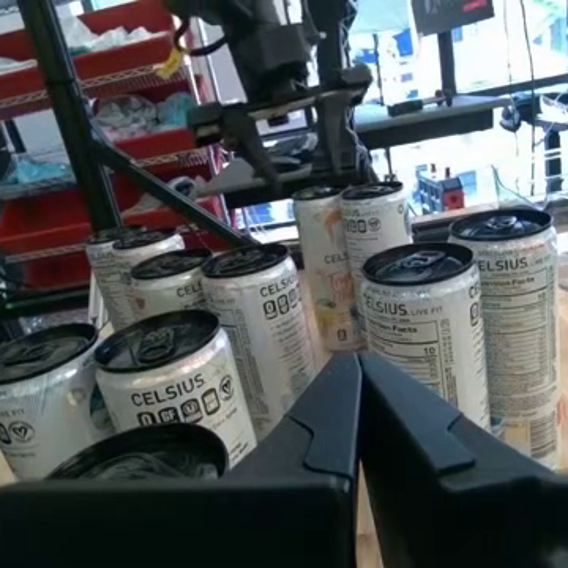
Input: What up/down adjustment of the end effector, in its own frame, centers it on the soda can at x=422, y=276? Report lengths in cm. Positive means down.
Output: 2.3
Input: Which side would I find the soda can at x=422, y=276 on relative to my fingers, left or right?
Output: right
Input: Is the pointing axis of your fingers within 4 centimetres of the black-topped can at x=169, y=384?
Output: no
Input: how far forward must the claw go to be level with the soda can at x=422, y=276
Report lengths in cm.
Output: 12.4
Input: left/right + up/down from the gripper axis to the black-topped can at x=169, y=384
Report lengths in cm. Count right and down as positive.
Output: (-6.7, 5.1)
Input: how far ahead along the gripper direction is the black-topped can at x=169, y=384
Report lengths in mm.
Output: 78
